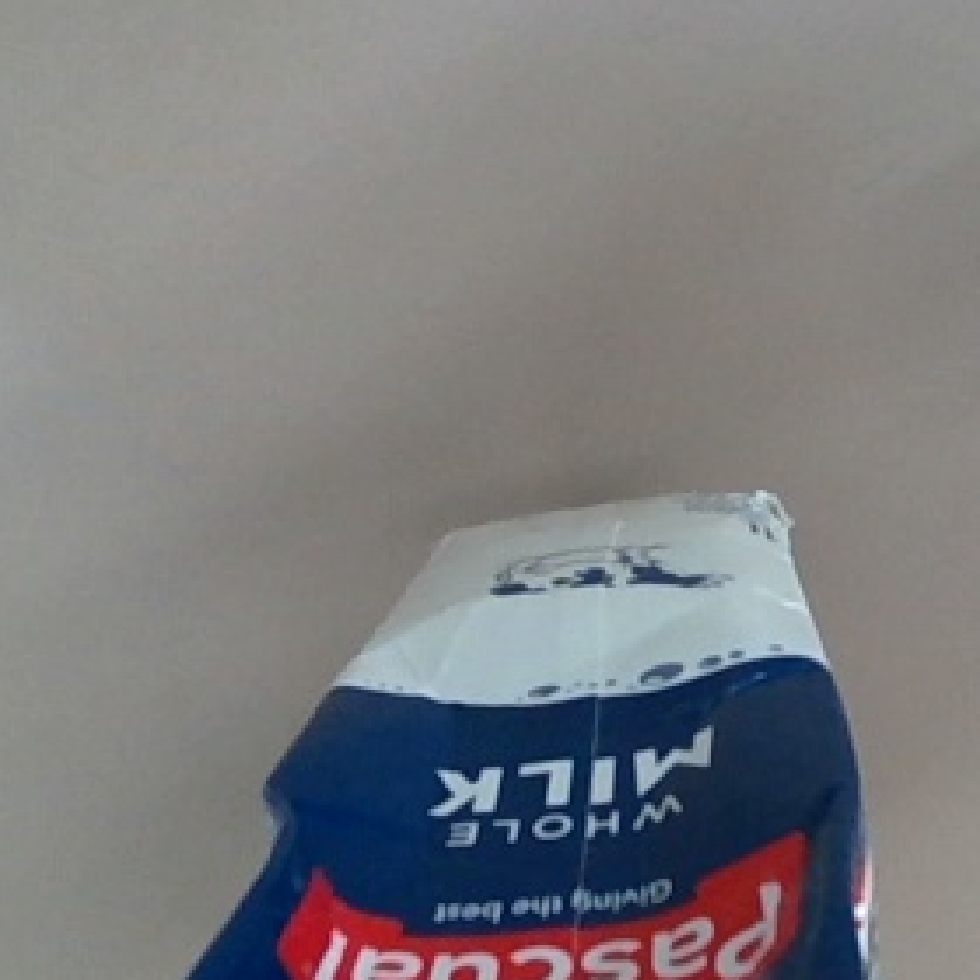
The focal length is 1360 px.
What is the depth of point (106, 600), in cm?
45.9
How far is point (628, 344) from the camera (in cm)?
41.7
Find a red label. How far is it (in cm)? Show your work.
Location: (369, 974)
Edges: (282, 962), (795, 921)
Apparent span = √((795 − 282)² + (962 − 921)²) = 515 px
Actual span ≈ 5.0 cm
Depth = focal length × actual span ÷ apparent span = 1360 × 5.0 ÷ 515 = 13.2 cm
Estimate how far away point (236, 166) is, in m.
0.40
